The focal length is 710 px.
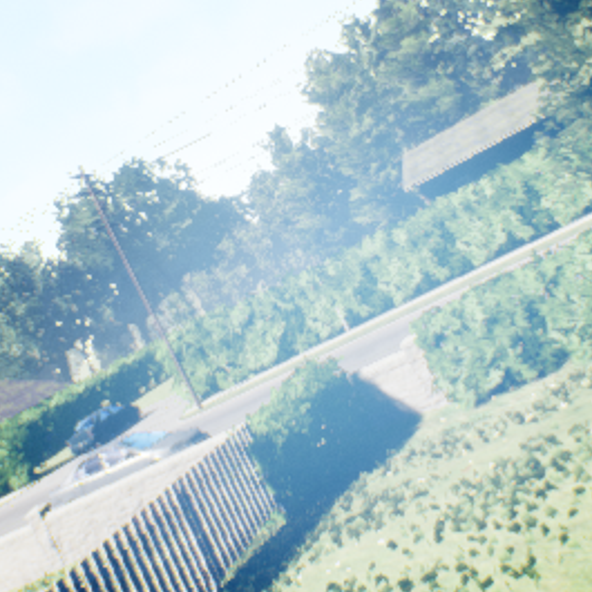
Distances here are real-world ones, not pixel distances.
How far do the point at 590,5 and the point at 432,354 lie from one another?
6.37 meters

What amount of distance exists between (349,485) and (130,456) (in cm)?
1117

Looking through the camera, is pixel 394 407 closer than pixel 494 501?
No

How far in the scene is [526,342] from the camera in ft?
40.9

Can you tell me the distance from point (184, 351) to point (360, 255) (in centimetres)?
939

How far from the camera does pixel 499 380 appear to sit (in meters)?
12.6

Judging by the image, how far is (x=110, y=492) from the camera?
55.2 ft

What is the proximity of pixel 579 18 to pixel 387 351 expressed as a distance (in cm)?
1348

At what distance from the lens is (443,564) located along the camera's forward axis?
607 cm

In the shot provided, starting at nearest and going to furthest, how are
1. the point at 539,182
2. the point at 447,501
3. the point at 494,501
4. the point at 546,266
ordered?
the point at 494,501 → the point at 447,501 → the point at 546,266 → the point at 539,182

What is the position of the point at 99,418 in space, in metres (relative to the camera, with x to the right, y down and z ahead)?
(-10.57, 6.22, 39.48)

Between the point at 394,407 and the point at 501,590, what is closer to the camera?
the point at 501,590

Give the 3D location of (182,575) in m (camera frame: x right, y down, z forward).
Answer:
(-1.25, 2.93, 8.30)

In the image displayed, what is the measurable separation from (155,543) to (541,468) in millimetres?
4068

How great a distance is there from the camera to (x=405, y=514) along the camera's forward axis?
319 inches

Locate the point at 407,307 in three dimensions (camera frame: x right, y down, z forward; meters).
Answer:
(4.38, 0.21, 28.79)

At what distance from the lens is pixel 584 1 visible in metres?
10.6

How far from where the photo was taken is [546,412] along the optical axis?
8907 millimetres

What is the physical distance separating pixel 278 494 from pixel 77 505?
7939 millimetres

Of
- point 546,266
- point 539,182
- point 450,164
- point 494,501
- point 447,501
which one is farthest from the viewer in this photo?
point 450,164

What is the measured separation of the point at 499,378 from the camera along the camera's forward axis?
12584 millimetres

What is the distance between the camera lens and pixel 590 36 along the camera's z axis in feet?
34.1
